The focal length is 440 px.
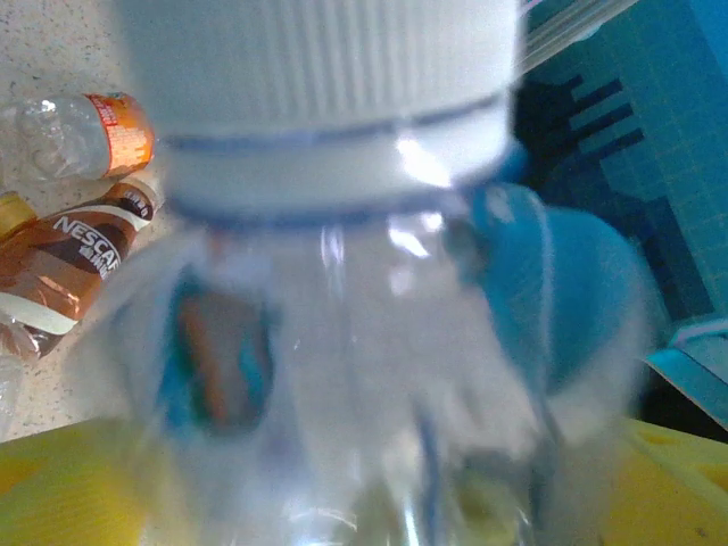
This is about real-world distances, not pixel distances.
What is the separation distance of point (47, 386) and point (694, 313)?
2.406ft

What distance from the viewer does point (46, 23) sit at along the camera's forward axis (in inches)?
13.97

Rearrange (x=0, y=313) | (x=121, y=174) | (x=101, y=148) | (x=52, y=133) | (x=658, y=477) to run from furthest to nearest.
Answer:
1. (x=121, y=174)
2. (x=101, y=148)
3. (x=52, y=133)
4. (x=0, y=313)
5. (x=658, y=477)

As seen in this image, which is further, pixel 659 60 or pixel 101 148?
pixel 659 60

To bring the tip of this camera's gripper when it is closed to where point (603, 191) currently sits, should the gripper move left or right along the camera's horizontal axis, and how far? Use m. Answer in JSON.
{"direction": "right", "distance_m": 0.368}

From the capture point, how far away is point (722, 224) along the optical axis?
58.4 centimetres

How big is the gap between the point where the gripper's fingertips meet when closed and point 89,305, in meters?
0.246

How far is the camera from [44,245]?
25.1 centimetres

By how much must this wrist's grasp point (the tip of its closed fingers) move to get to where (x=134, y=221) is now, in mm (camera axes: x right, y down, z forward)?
(-165, -71, 222)

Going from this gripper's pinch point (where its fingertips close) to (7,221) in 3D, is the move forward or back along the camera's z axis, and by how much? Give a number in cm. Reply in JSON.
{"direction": "forward", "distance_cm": 16.0}

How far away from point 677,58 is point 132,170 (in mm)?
709

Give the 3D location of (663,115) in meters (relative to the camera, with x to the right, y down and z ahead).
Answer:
(0.428, -0.224, 0.625)

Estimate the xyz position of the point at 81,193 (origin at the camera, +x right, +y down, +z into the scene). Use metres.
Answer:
(-0.204, -0.057, 0.317)

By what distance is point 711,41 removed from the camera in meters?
0.589

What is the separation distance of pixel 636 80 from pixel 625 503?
74.6cm

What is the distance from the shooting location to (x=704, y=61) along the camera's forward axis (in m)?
0.593

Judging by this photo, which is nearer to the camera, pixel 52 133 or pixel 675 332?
pixel 52 133

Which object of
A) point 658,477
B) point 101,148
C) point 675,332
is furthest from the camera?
point 675,332

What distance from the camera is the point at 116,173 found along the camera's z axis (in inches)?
12.65

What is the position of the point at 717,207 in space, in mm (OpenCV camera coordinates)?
(474, -87, 587)

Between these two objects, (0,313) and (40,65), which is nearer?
(0,313)

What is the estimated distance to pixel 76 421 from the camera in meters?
0.282

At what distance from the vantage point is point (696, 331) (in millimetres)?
602

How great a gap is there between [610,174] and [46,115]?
69.9 cm

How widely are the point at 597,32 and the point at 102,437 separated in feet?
2.709

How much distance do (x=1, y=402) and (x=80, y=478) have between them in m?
0.260

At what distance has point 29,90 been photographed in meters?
0.328
